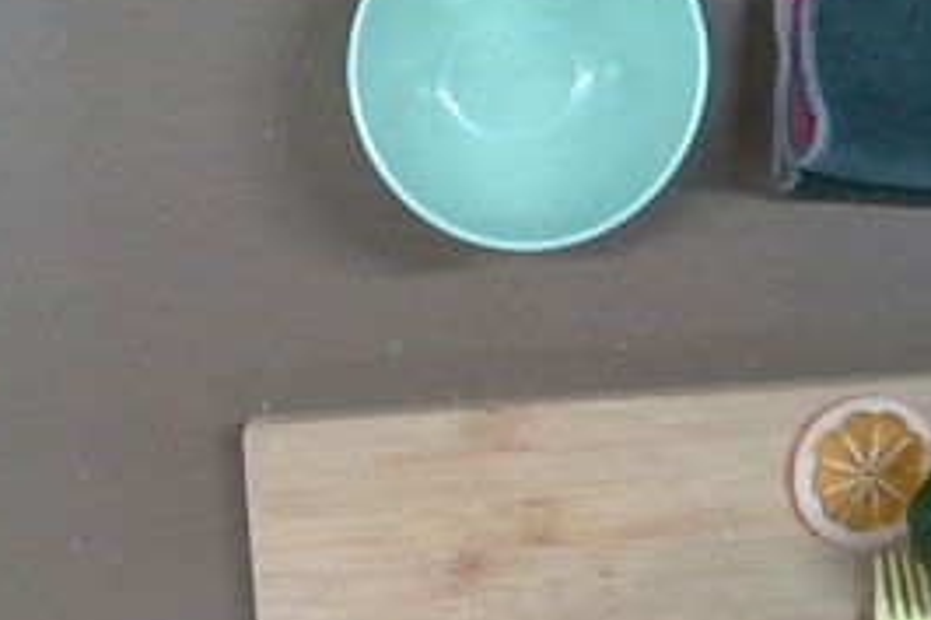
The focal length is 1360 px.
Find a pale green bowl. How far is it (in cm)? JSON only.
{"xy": [530, 68], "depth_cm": 48.9}
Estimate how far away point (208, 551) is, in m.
0.529
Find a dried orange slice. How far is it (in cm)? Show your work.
Pixel: (862, 460)
Endpoints: (827, 539), (890, 398)
Size in the image = √((890 − 827)² + (539 − 398)²) = 154 px
True size ≈ 5.8 cm
Distance = focal length × true size ÷ size in the image = 1360 × 5.8 ÷ 154 = 51.2 cm
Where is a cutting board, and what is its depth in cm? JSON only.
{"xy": [551, 618], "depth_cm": 51.8}
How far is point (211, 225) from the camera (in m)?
0.509
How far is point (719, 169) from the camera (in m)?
0.507
